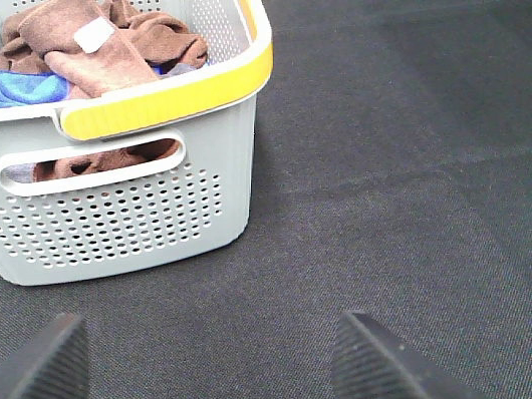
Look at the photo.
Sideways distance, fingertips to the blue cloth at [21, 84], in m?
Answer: left by 0.177 m
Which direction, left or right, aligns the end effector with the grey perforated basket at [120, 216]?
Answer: left
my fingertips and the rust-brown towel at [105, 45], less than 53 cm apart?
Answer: yes
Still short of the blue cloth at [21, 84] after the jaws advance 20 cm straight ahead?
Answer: yes
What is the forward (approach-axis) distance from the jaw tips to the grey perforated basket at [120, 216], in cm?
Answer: 23.8 cm
